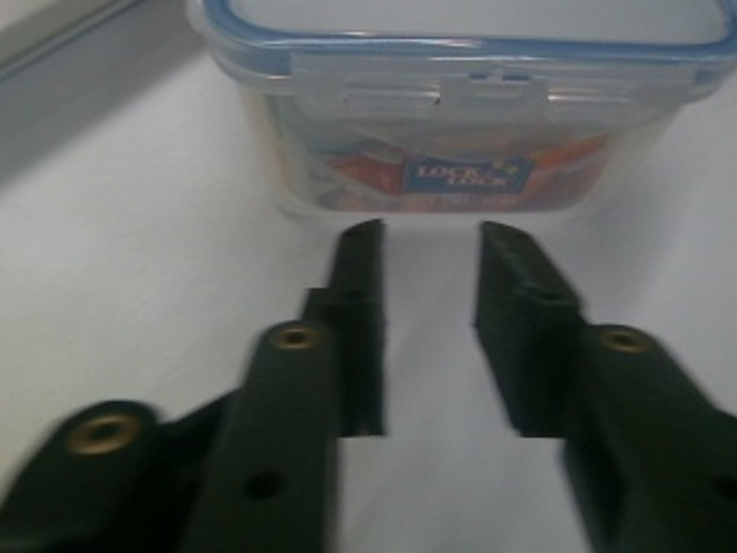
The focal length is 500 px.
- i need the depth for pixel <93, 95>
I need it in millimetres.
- The depth is 181 mm.
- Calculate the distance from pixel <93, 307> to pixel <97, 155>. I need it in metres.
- Estimated: 0.057 m.
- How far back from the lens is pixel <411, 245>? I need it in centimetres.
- It's about 15.6 cm away.
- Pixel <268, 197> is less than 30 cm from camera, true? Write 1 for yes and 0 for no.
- 1
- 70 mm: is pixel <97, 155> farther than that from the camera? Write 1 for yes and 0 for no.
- 1
